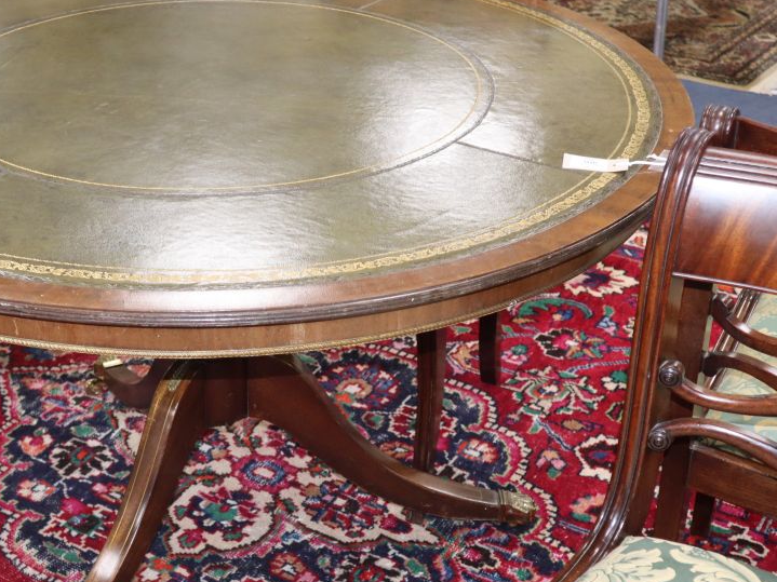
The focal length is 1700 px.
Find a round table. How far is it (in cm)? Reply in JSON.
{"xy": [202, 189], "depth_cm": 208.3}
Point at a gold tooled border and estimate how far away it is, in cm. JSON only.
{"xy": [117, 275], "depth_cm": 192.2}
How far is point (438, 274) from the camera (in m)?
1.913
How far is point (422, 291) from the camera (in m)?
1.896
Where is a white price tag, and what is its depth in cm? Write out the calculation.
Position in the image: (607, 163)
Endpoints: (563, 163), (664, 163)
Size in pixels = 664 − 563 = 101 px
True size ≈ 12.5 cm
Distance from the camera = focal length × true size / size in pixels = 1700 × 12.5 / 101 = 210.4 cm
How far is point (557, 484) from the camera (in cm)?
271.9
